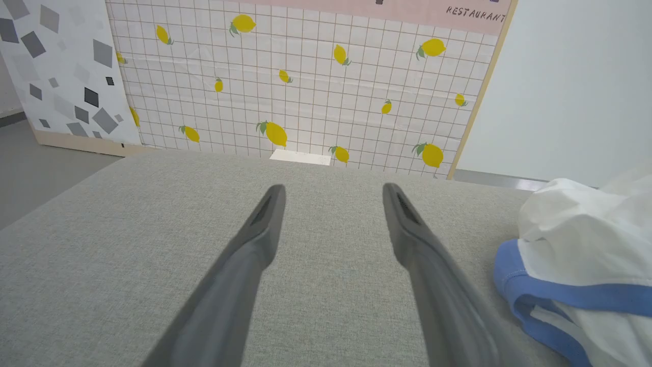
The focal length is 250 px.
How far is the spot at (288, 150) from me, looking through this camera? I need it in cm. 101.1 centimeters, roughly.
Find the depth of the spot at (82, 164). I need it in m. Estimated at 1.057 meters.
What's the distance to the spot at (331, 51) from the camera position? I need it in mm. The camera is 813 millimeters from the spot at (331, 51).
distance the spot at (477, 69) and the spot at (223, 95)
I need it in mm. It comes to 871 millimeters.
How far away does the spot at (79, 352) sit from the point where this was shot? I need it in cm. The camera is 17.5 centimeters from the spot at (79, 352).
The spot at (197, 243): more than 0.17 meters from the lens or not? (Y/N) Y
